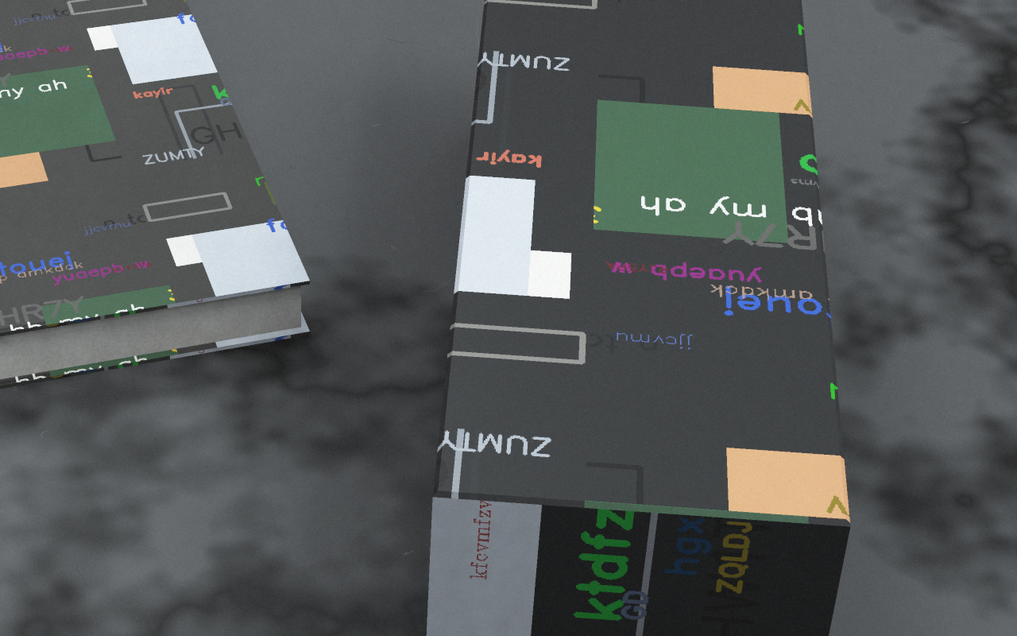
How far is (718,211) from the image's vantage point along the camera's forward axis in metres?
0.46

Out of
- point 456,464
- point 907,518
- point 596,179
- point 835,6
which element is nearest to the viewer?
point 456,464

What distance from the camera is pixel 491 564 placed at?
0.40m

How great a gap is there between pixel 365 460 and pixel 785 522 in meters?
0.14

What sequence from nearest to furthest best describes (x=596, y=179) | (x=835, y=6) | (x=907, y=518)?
(x=596, y=179) < (x=907, y=518) < (x=835, y=6)

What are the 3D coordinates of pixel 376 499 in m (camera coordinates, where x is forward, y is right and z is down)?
(0.497, -0.028, 0.038)

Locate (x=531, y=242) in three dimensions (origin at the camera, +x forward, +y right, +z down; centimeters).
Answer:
(44.9, 0.4, -1.4)

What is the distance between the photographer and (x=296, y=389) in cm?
52.3

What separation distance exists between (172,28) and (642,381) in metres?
0.23

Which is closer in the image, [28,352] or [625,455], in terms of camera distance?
[625,455]

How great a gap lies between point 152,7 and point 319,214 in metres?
0.08

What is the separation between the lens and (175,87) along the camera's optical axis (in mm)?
584

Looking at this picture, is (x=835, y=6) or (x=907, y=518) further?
(x=835, y=6)

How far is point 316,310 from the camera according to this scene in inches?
21.44

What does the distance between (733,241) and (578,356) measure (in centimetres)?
4.7

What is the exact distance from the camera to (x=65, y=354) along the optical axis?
52.1 cm

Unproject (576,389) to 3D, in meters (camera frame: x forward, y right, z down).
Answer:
(0.417, 0.012, 0.013)

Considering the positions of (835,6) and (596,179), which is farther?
(835,6)

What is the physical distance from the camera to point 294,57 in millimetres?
626

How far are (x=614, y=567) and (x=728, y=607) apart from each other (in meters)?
0.02

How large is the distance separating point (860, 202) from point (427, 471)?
0.15 m

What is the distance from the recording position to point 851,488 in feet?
1.67

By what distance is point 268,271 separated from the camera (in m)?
0.53
